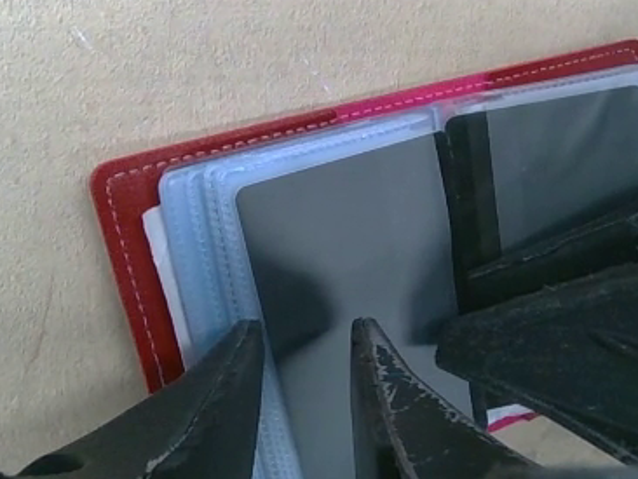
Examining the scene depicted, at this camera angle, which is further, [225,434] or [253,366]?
[253,366]

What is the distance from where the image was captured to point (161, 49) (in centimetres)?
14.3

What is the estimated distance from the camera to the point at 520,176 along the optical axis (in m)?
0.175

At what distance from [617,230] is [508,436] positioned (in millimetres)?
80

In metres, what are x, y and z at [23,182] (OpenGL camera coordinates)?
(-0.059, 0.012, -0.138)

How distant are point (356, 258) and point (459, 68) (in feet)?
0.190

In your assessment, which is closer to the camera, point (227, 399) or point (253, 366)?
point (227, 399)

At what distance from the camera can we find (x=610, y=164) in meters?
0.180

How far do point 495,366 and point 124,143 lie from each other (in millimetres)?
98

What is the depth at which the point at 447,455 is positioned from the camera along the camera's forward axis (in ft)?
0.249

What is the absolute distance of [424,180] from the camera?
164 millimetres

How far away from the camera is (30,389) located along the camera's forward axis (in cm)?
14.7

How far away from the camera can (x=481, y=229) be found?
175 mm

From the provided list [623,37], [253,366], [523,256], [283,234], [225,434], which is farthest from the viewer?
[623,37]

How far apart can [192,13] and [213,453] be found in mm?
96

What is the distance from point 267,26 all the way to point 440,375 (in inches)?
3.84

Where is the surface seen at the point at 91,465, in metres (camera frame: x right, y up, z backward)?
(-0.024, -0.024, -0.073)

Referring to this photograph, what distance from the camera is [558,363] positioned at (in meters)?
0.153

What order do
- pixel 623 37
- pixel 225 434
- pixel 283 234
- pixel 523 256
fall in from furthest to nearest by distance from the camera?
pixel 623 37 > pixel 523 256 > pixel 283 234 > pixel 225 434

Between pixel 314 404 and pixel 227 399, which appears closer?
pixel 227 399

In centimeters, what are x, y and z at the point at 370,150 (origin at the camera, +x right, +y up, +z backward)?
(1.2, 2.0, -15.5)

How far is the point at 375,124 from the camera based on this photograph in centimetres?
15.6
